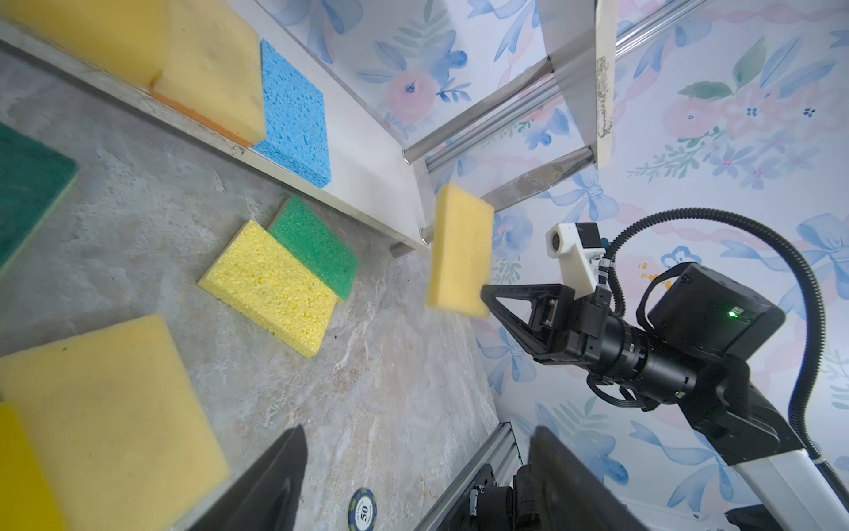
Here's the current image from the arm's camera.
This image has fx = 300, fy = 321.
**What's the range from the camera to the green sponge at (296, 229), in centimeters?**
Its depth is about 33.5 centimeters.

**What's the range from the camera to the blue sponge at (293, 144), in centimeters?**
Its depth is about 28.1 centimeters.

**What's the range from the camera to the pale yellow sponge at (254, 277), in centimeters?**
Its depth is about 27.7 centimeters.

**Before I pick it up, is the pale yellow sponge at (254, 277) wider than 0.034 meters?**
Yep

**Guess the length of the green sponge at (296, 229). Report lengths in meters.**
I'd say 0.116 meters.

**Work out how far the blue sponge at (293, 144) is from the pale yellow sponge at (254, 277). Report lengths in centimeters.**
Estimated: 12.2 centimeters.

